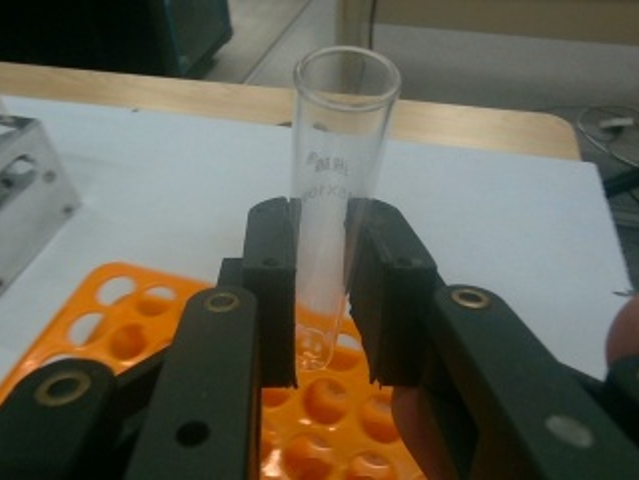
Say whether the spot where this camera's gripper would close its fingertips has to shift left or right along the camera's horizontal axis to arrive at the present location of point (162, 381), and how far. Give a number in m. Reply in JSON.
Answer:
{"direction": "left", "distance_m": 0.021}

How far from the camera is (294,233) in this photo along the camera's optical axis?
0.281ft

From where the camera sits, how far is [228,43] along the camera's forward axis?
2.143m

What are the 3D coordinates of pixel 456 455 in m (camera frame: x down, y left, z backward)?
(0.032, -0.020, -0.066)

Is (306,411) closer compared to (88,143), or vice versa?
(306,411)

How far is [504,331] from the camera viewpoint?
6.7 centimetres

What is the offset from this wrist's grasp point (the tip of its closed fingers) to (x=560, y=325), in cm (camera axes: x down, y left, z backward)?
(4.0, -13.1, -13.4)

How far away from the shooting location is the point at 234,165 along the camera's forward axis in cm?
34.8

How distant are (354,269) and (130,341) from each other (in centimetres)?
13.6

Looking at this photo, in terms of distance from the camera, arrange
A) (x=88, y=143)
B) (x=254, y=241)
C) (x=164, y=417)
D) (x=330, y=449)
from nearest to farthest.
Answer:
(x=164, y=417) < (x=254, y=241) < (x=330, y=449) < (x=88, y=143)

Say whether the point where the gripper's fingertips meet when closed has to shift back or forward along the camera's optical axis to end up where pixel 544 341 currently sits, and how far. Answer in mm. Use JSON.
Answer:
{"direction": "forward", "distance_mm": 127}

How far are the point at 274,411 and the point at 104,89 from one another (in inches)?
18.05

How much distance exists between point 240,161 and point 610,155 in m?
1.538

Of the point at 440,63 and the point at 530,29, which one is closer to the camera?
the point at 530,29

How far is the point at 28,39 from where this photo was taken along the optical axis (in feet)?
3.809

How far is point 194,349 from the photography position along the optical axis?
0.200ft

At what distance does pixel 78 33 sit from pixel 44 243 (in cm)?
116.4

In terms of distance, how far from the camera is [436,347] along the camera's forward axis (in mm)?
73

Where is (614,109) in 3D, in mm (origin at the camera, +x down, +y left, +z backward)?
(-485, -1088, -1679)

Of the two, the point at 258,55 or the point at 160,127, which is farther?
the point at 258,55

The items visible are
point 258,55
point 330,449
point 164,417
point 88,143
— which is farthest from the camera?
point 258,55

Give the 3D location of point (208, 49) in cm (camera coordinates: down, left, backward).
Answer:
(-79.1, 46.0, -176.5)

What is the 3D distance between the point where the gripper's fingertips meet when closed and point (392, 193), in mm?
220

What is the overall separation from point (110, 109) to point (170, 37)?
1.163 m

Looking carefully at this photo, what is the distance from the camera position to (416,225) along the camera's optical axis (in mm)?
299

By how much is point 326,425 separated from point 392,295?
0.102 metres

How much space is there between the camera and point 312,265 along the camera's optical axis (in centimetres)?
8.7
